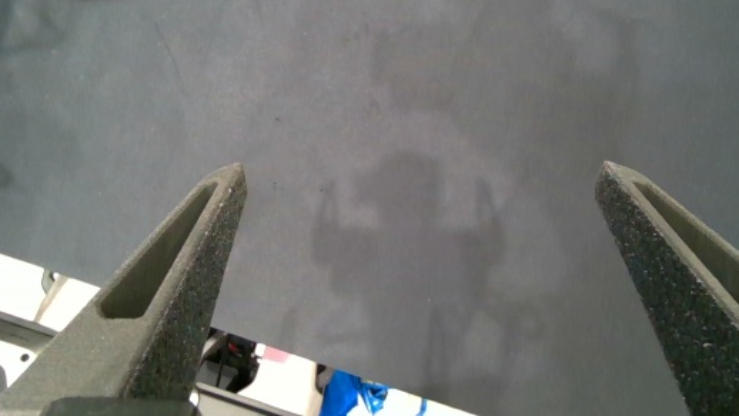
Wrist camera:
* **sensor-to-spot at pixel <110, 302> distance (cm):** 8.2
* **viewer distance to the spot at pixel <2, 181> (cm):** 33.6
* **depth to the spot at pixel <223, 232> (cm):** 11.2
